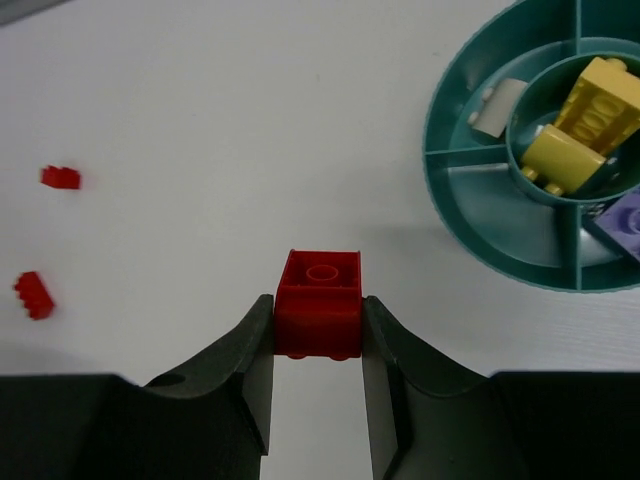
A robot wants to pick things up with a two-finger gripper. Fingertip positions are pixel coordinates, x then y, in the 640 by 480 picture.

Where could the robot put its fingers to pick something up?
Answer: [[65, 194], [69, 159]]

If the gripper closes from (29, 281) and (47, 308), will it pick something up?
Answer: No

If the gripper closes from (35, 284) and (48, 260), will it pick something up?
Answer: No

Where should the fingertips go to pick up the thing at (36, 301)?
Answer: [[27, 269], [51, 318]]

